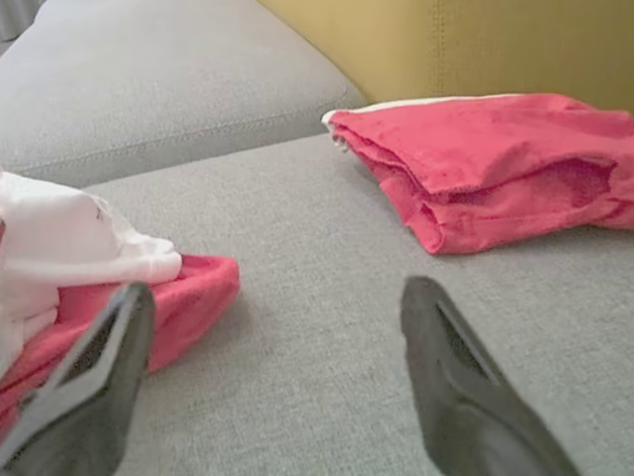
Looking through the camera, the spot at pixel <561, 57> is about 25 in away.
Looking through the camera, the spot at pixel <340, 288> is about 12 in away.
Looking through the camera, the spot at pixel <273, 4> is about 52 in away.
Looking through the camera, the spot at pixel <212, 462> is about 8 in away.
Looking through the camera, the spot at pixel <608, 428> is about 9 in away.
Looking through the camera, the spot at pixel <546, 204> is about 12 in away.
